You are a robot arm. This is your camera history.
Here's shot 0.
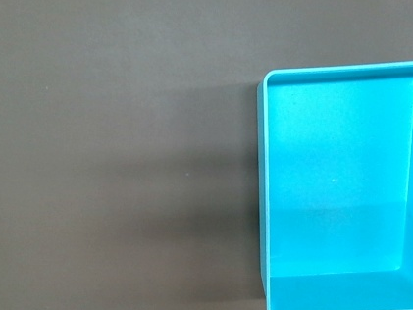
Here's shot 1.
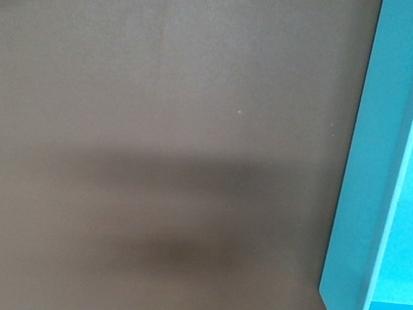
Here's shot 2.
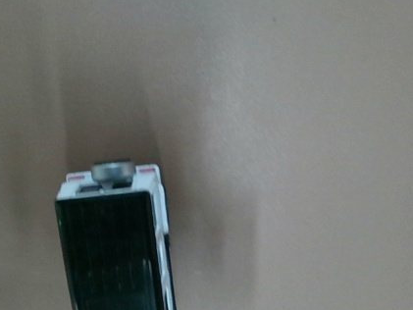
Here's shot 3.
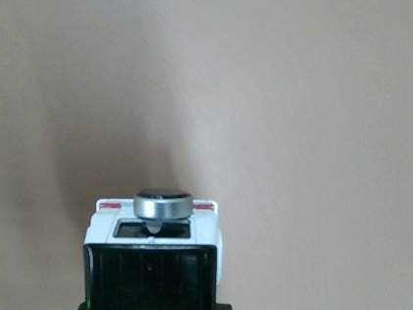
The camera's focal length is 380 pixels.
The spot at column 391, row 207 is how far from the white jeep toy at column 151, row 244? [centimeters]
21.0
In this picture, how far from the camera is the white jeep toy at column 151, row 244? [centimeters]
12.3
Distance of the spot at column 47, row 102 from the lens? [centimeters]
23.4
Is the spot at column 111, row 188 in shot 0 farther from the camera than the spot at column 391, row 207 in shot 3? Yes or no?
yes
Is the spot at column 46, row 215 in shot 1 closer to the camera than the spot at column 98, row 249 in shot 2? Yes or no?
no
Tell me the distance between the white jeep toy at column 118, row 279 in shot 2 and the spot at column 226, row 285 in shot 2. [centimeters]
8.1
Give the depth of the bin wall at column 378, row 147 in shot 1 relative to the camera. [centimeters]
29.8
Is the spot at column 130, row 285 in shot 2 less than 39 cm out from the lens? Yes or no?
yes
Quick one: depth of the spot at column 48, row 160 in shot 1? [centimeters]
34.2
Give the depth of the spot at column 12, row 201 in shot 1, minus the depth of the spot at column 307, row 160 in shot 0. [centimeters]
-21.9
